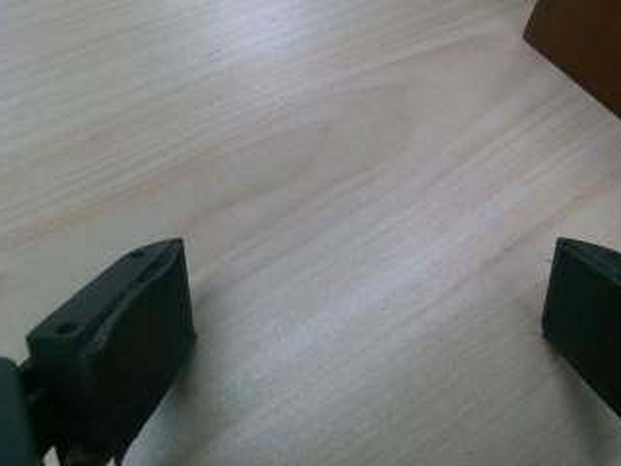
the table at x=303, y=146 depth from viewpoint: 5.2 inches
camera range to pixel x=313, y=369: 4.0 inches
